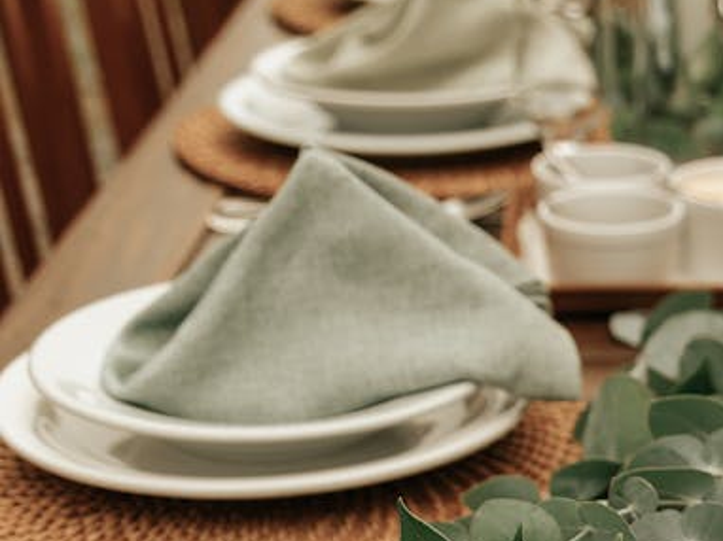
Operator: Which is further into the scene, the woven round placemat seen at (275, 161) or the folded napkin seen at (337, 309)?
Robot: The woven round placemat
